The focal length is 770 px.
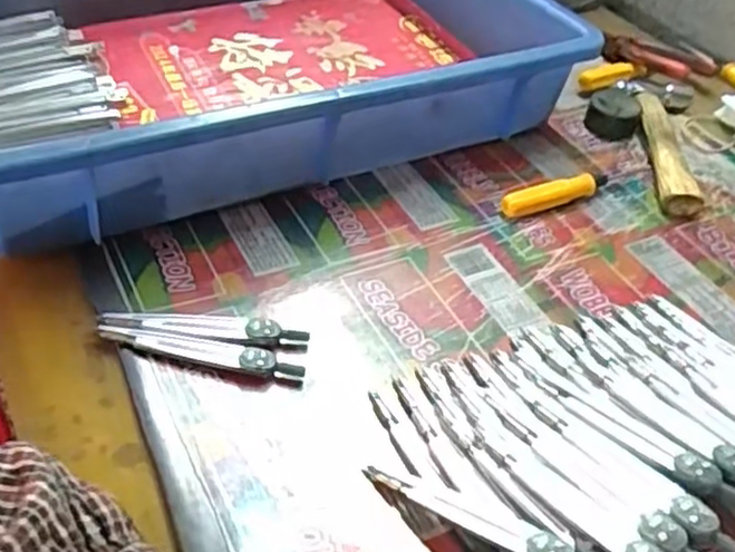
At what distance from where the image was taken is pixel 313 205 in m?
0.497

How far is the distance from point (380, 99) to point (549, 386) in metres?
0.194

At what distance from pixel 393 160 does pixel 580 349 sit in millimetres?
187

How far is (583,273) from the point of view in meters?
0.482

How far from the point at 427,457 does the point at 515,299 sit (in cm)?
13.1

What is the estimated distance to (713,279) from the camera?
0.495m

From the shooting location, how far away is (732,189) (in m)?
0.565

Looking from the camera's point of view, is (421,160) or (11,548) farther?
(421,160)

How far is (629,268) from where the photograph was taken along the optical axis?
0.494 m

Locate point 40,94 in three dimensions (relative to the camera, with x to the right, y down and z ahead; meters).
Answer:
(-0.217, -0.121, 0.497)

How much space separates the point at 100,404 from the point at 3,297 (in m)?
0.098

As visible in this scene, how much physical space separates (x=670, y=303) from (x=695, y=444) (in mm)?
129

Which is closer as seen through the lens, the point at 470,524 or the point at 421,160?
the point at 470,524

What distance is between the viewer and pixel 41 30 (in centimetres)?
58.3

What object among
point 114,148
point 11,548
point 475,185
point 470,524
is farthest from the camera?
point 475,185

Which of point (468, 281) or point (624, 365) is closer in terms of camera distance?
point (624, 365)

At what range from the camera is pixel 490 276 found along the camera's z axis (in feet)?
1.543

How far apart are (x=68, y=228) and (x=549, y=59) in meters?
0.321

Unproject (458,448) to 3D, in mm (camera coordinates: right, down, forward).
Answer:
(42, 81, 365)

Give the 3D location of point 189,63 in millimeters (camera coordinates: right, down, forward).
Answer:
(-140, -167, 595)

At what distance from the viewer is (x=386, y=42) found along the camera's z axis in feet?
2.164

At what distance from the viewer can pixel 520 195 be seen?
514mm

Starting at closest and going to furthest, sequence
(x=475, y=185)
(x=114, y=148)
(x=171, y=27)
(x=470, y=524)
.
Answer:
(x=470, y=524), (x=114, y=148), (x=475, y=185), (x=171, y=27)
